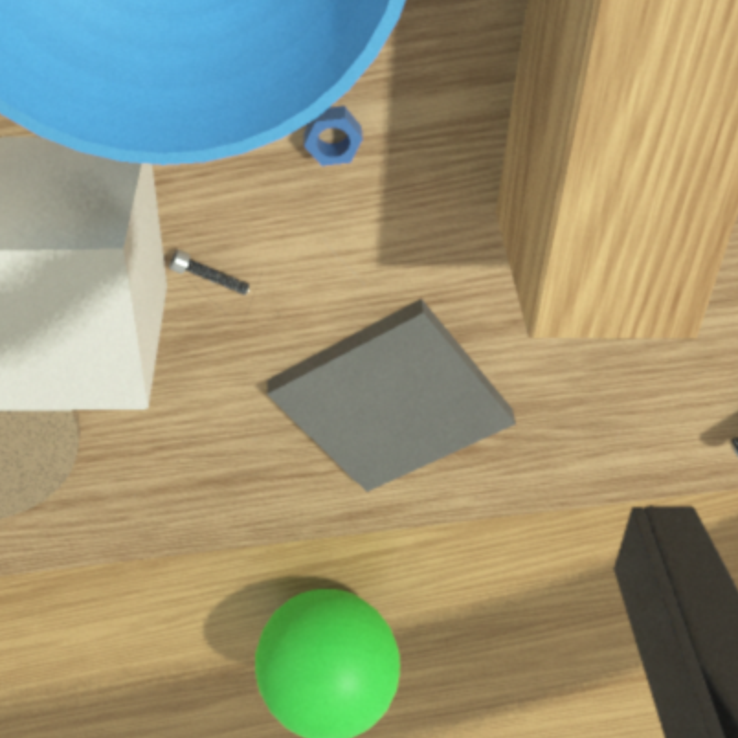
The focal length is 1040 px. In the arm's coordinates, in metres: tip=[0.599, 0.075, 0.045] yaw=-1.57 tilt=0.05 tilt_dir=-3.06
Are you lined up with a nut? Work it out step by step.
Nut: at (333, 149)
Going straight down, the gripper lands at: (293, 8)
Offset right in the picture ≈ 0.011 m
Offset up in the picture ≈ -0.043 m
Picture right, in the arm's axes = (cos(yaw), sin(yaw)) = (cos(-1.57), sin(-1.57)) = (0.001, -1.000)
Picture up, in the arm's axes = (-sin(yaw), cos(yaw)) = (1.000, 0.001)
Move = offset right · picture right + offset up · picture up = 0.011 · (0.001, -1.000) + (-0.043) · (1.000, 0.001) = (-0.043, -0.011) m
Target = tip + move = (0.599, 0.075) + (-0.043, -0.011) = (0.556, 0.064) m
Length of the move = √((-0.043)² + (-0.011)²) = 0.044 m
Lined up (within 0.02 m)? 0.044 ≥ 0.02, so no
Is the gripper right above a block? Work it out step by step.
Block: at (650, 83)
Going straight down, the gripper lands at: (293, 8)
Offset right in the picture ≈ 0.068 m
Offset up in the picture ≈ 0.003 m
Picture right, in the arm's axes = (cos(yaw), sin(yaw)) = (cos(-1.57), sin(-1.57)) = (0.001, -1.000)
Picture up, in the arm's axes = (-sin(yaw), cos(yaw)) = (1.000, 0.001)
Move = offset right · picture right + offset up · picture up = 0.068 · (0.001, -1.000) + 0.003 · (1.000, 0.001) = (0.003, -0.068) m
Target = tip + move = (0.599, 0.075) + (0.003, -0.068) = (0.602, 0.007) m
Length of the move = √(0.003² + (-0.068)²) = 0.068 m
Lined up (within 0.02 m)? 0.068 ≥ 0.02, so no
